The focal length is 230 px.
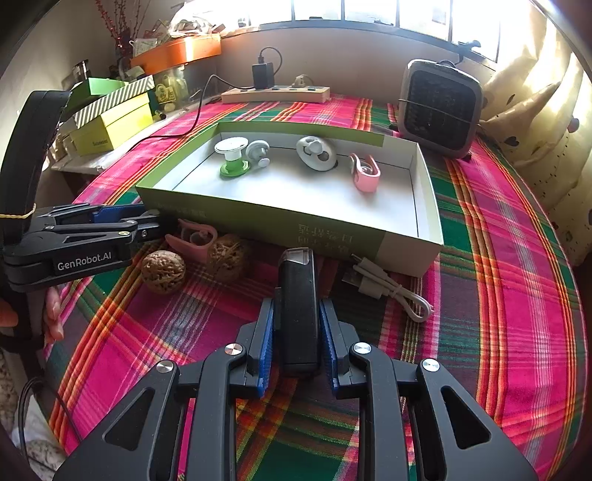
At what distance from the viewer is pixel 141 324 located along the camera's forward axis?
12.2 cm

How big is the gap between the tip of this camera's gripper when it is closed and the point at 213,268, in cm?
5.5

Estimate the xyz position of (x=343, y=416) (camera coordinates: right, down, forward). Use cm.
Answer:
(2.4, 8.4, 9.0)

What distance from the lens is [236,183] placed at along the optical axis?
0.210m

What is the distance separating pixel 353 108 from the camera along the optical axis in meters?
0.388

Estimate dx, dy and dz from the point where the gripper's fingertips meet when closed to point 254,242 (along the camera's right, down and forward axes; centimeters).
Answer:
(-3.0, -4.1, 3.5)

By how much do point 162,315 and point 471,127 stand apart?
0.384m

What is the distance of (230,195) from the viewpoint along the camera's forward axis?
19.8 cm

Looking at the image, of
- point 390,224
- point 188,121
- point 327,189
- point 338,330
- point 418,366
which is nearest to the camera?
point 418,366

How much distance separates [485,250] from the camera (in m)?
0.150

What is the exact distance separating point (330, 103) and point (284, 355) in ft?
1.562

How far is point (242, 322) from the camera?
0.125 meters

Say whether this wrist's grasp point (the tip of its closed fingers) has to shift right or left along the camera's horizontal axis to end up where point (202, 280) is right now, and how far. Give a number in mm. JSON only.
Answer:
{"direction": "left", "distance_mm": 63}

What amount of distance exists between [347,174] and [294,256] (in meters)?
0.131

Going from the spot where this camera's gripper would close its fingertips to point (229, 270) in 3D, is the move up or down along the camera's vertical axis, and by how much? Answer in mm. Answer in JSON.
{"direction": "up", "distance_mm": 23}

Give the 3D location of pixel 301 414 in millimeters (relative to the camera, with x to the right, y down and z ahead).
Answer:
(4, 83, 91)

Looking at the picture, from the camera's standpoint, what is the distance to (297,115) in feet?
1.102

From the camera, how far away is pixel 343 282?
14.1 cm

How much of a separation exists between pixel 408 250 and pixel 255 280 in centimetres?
9.6

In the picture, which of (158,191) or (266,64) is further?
(266,64)

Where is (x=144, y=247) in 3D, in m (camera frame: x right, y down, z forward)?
(-0.129, -0.001, 0.166)

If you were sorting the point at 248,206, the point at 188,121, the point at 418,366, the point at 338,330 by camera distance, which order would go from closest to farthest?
the point at 418,366, the point at 338,330, the point at 248,206, the point at 188,121

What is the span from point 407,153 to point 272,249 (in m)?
0.177

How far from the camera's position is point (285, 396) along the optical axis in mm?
98

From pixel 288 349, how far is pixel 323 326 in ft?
0.061

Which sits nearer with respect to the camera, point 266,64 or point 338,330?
point 338,330

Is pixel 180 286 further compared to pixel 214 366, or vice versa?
pixel 180 286
